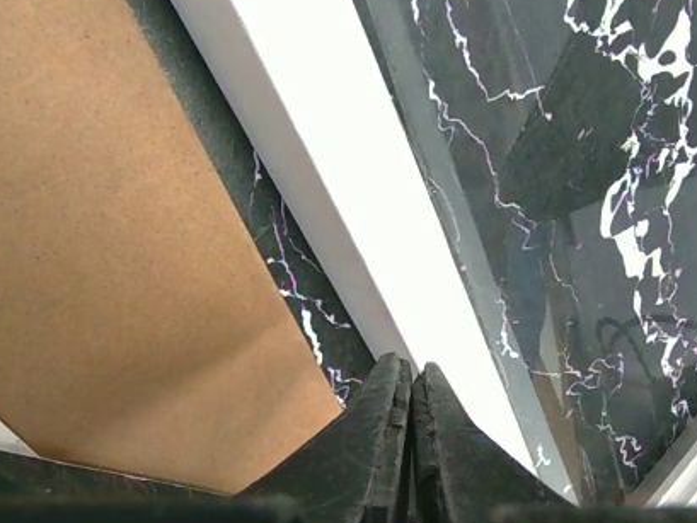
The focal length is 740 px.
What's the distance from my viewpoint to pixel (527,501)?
0.076 m.
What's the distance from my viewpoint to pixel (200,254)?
0.149 m.
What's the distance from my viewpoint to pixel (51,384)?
0.140 m.
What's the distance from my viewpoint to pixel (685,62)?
0.232 m.
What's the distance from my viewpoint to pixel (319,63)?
0.121 m.
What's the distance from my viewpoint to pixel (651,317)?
0.283 m.
